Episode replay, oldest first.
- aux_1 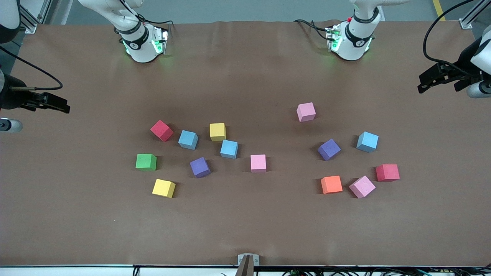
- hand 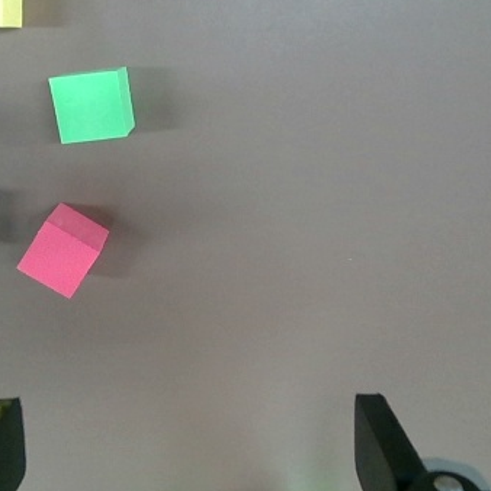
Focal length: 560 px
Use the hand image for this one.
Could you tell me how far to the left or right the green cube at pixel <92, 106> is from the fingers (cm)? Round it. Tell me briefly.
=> Approximately 11cm to the left.
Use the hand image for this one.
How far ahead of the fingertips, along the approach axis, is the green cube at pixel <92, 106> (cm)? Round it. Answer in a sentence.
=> That'd be 36cm.
